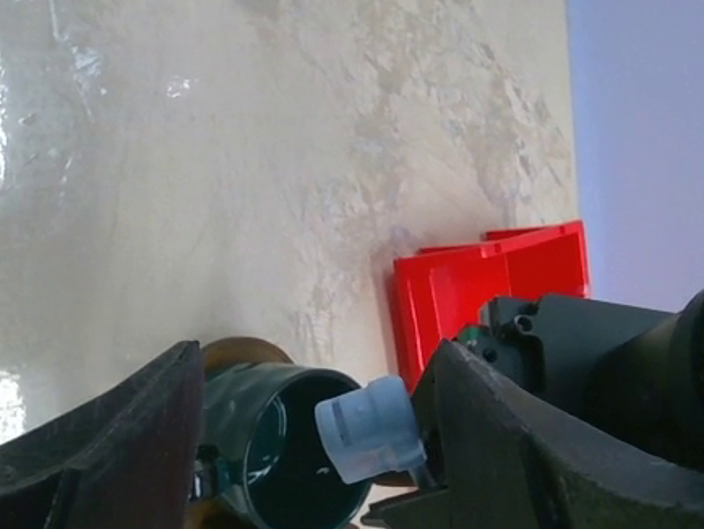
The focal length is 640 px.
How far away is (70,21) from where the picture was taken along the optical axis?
1.173 ft

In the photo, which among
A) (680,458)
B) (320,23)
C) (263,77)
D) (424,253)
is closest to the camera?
(680,458)

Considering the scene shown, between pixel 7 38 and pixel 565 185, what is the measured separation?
1.797 feet

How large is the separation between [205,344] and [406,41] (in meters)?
0.305

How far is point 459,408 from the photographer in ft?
0.389

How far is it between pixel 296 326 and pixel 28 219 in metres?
0.191

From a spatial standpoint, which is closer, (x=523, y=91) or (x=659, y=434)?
(x=659, y=434)

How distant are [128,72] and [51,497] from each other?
14.22 inches

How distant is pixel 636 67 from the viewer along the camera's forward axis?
69.4 cm

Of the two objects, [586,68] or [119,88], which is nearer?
[119,88]

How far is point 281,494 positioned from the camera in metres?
0.362

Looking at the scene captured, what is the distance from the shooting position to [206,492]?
11.60 inches

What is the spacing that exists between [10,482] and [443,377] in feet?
0.293

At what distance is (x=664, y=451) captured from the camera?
0.403ft

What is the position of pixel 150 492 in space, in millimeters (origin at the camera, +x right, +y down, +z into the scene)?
(-31, 35, 97)

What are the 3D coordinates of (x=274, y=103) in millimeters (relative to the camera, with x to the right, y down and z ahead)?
(-55, -113, 449)

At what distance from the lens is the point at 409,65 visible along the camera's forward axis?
54.0 cm

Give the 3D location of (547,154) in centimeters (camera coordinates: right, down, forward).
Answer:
(20.2, -11.3, 67.3)

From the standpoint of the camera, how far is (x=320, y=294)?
46.9cm

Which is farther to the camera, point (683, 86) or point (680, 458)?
point (683, 86)

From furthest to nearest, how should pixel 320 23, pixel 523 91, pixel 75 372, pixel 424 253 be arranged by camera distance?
pixel 523 91 → pixel 424 253 → pixel 320 23 → pixel 75 372

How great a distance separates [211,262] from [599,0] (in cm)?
55.8

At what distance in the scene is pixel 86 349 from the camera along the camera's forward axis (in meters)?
0.358
